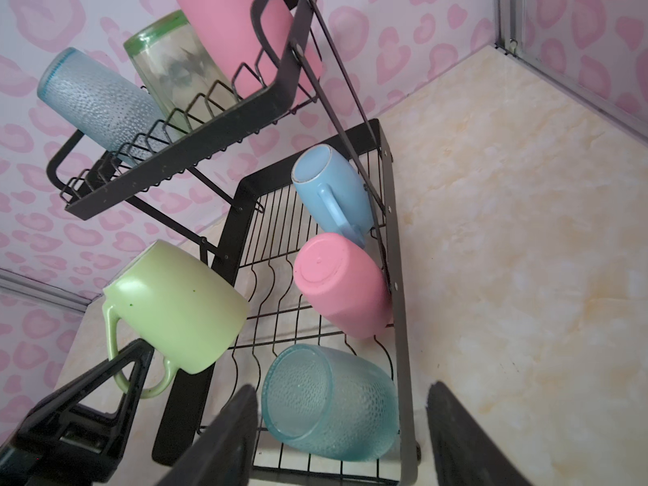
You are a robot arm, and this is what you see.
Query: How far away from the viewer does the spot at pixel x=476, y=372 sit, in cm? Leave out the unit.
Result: 25.0
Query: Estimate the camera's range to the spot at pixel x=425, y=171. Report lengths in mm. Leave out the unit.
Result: 395
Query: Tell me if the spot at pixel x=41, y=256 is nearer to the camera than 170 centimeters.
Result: yes
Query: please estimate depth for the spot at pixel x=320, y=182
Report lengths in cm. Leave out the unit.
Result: 30.3
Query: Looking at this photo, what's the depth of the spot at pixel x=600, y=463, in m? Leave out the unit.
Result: 0.185
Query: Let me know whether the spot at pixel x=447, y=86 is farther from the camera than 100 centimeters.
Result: no
